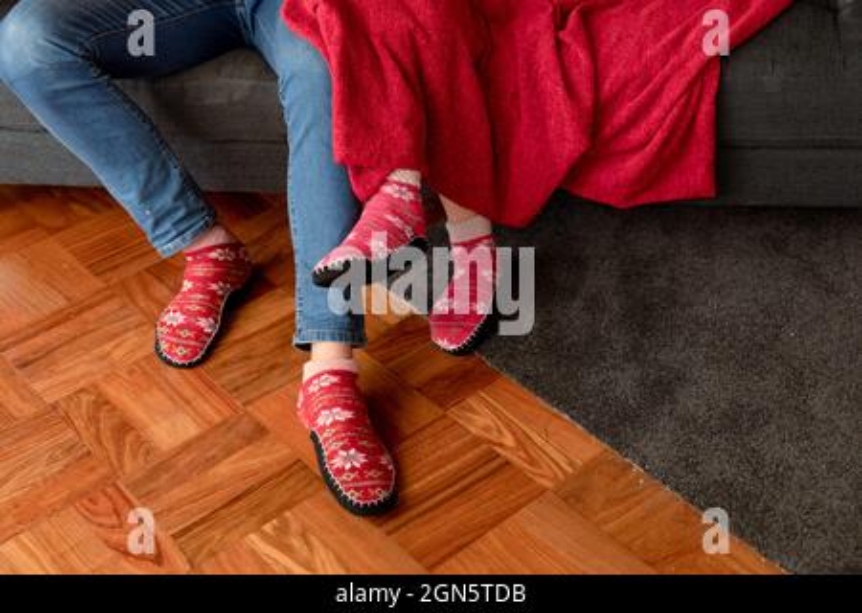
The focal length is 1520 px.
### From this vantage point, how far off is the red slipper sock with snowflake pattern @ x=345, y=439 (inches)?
94.0 inches

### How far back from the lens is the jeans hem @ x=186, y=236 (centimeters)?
264.4 centimeters

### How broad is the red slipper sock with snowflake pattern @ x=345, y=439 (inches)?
3.8 inches

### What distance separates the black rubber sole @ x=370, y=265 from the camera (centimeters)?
233.4 centimeters

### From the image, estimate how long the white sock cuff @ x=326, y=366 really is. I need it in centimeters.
8.5 centimeters

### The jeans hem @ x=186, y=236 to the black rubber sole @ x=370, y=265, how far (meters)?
0.458 meters

